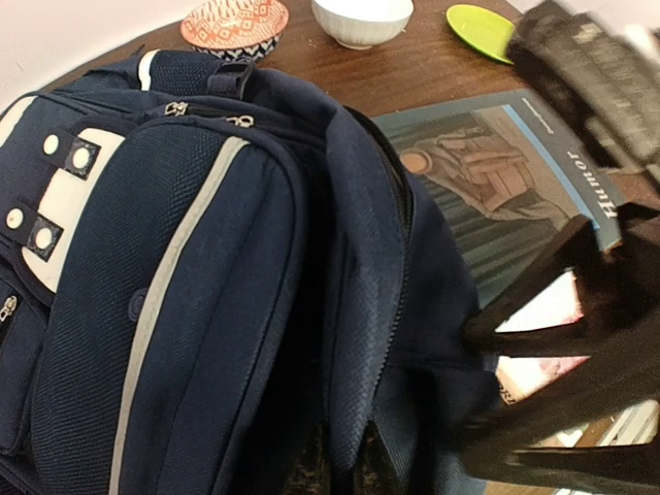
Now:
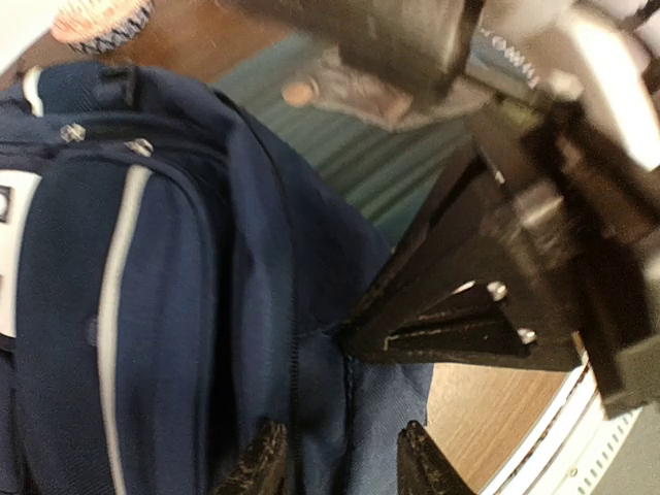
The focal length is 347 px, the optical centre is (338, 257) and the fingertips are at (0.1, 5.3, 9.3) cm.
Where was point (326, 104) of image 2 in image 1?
[437, 179]
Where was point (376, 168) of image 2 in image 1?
[476, 244]
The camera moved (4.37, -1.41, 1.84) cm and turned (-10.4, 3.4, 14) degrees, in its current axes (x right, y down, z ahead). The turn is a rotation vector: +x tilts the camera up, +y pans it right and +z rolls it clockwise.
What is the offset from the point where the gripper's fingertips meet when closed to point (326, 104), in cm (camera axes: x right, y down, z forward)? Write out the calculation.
Match in image 1: (437, 179)
Lens distortion: too large to triangulate
Depth by eye ~ 20.7 cm
Right of the camera ~ -0.8 cm
Down from the camera ~ -9.7 cm
From the fingertips = (right, down, depth) - fingertips = (-0.8, -9.7, 20.7) - (0.1, 5.3, 9.3) = (-0.9, -15.0, 11.4) cm
Between the fingers? no
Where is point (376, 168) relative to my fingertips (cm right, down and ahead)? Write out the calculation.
Match in image 1: (476, 244)
Lens distortion: too large to triangulate
Depth by eye ~ 19.7 cm
Right of the camera ~ 2.2 cm
Down from the camera ~ -5.2 cm
From the fingertips = (right, down, depth) - fingertips = (2.2, -5.2, 19.7) - (0.1, 5.3, 9.3) = (2.1, -10.5, 10.4) cm
Between the fingers? no
